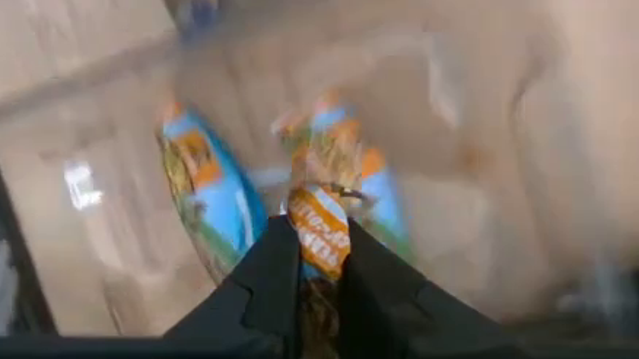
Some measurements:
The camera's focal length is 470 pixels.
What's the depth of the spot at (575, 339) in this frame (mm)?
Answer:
about 252 mm
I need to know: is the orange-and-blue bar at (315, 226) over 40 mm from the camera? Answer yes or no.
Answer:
yes
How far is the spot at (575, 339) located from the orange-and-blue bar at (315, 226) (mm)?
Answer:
about 213 mm
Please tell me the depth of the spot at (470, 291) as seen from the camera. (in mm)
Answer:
about 259 mm
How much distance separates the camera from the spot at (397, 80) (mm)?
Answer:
about 242 mm
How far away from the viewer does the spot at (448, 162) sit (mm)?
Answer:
about 247 mm
